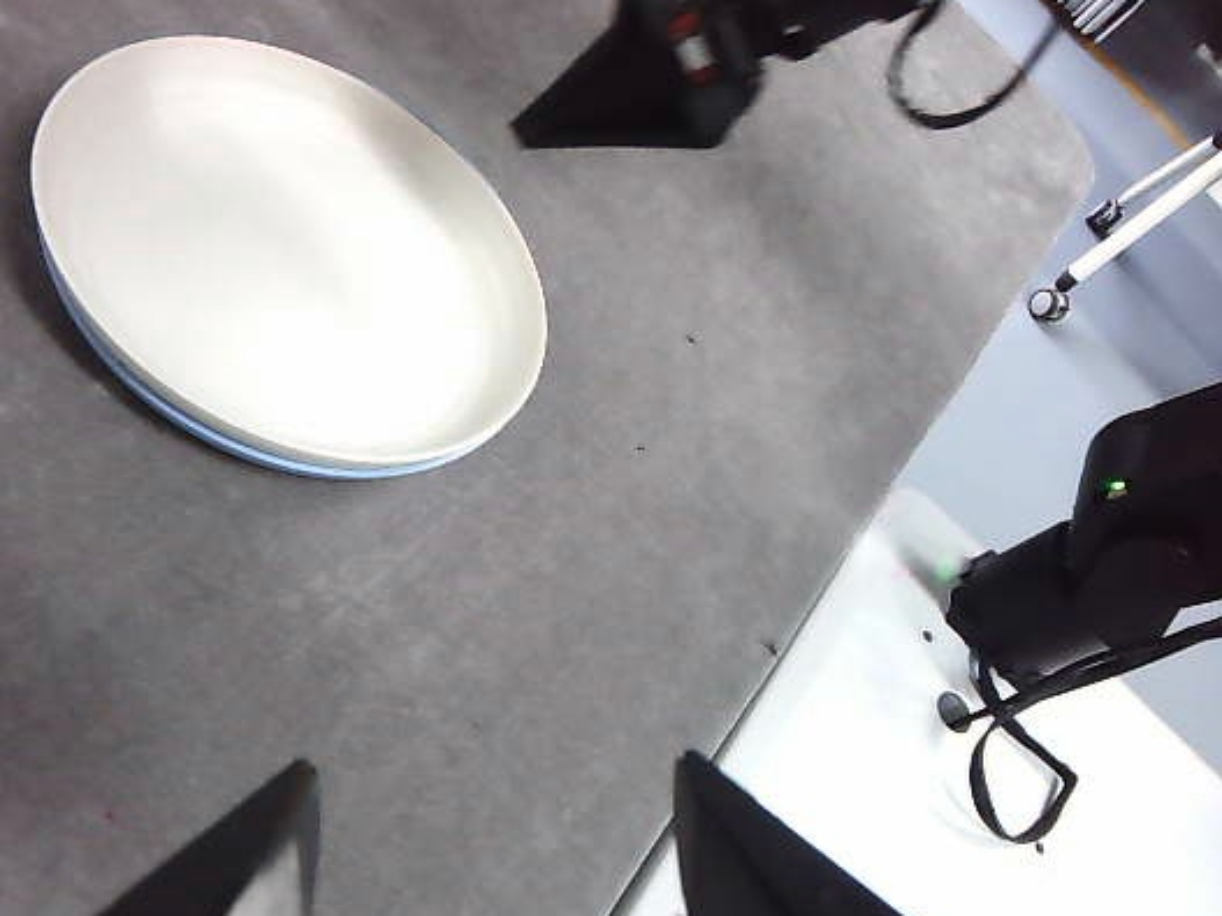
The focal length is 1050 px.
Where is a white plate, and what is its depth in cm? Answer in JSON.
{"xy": [284, 253], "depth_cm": 43.0}
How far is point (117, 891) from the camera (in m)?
0.309
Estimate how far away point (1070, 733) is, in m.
0.526
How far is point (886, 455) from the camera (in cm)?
55.7
